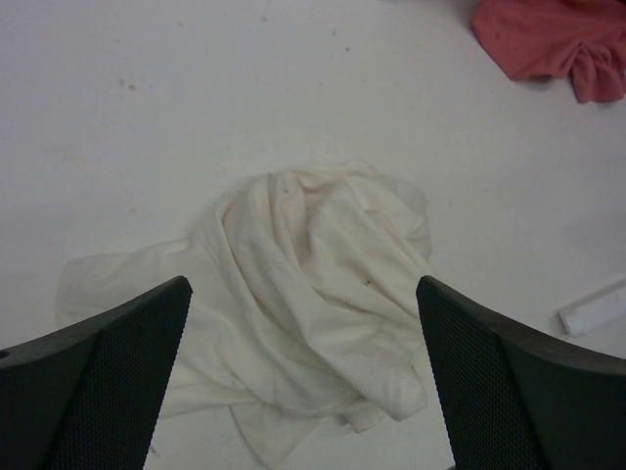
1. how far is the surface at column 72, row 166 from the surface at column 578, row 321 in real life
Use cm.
57.9 centimeters
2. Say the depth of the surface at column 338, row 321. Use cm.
30.6 centimeters
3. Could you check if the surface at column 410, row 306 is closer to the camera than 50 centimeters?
yes
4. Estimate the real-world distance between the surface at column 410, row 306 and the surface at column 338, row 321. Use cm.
6.6 centimeters
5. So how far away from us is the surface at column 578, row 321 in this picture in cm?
45.6 centimeters
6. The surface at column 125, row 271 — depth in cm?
33.0 centimeters
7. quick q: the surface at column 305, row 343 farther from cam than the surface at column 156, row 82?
no
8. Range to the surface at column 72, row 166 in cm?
35.4 centimeters
